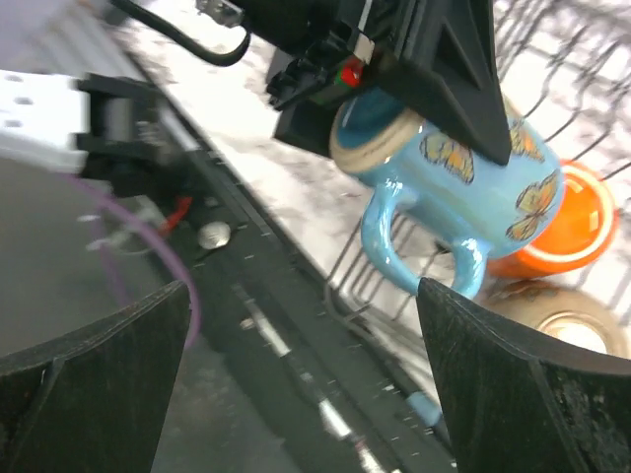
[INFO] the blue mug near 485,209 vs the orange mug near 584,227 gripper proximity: The blue mug
